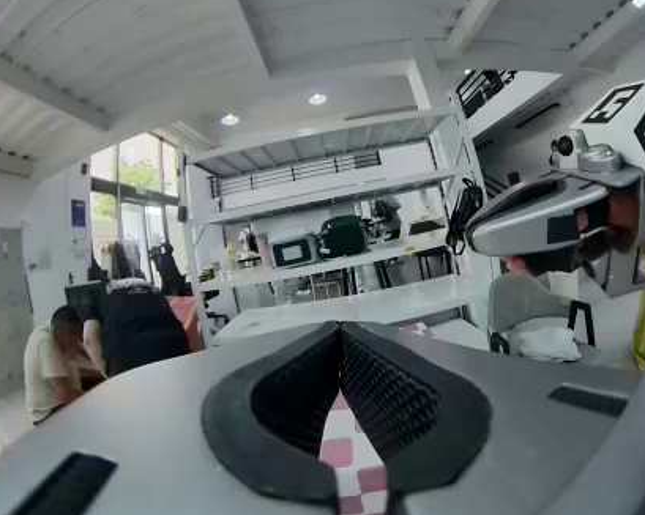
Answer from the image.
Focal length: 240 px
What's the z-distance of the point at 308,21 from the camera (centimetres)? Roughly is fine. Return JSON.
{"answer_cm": 131}
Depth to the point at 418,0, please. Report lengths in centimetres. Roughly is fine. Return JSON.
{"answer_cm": 111}
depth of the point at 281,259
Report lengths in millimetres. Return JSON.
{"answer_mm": 1518}
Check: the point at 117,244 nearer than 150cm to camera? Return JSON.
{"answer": false}
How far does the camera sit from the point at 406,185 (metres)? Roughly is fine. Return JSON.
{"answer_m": 1.47}
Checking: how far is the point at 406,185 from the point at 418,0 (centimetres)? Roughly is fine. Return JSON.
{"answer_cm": 160}
